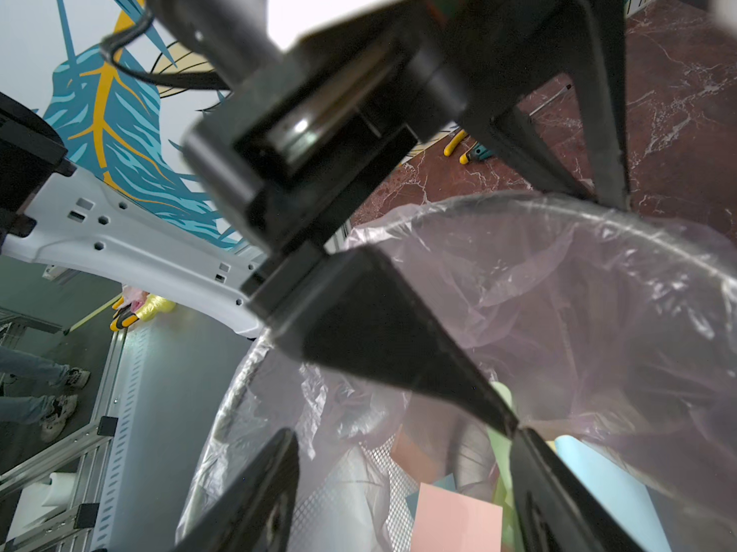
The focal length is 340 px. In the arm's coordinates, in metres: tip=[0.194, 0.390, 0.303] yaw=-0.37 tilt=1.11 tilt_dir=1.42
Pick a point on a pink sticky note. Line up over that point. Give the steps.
Pink sticky note: at (456, 521)
Going straight down, the gripper lands at: (527, 482)
Gap right in the image ~ -0.032 m
Gap up in the image ~ -0.023 m
Image right, in the arm's axes = (cos(yaw), sin(yaw)) = (cos(-0.37), sin(-0.37)) = (0.932, -0.362)
Image up, in the arm's axes = (-sin(yaw), cos(yaw)) = (0.362, 0.932)
Move = gap right * image right + gap up * image up = -0.032 * (0.932, -0.362) + (-0.023) * (0.362, 0.932) = (-0.038, -0.010) m
Target = tip + move = (0.194, 0.390) + (-0.038, -0.010) = (0.156, 0.380) m
Distance to move = sqrt((-0.038)**2 + (-0.010)**2) = 0.039 m
Lined up before the move (within 0.02 m)? 0.039 >= 0.02, so no
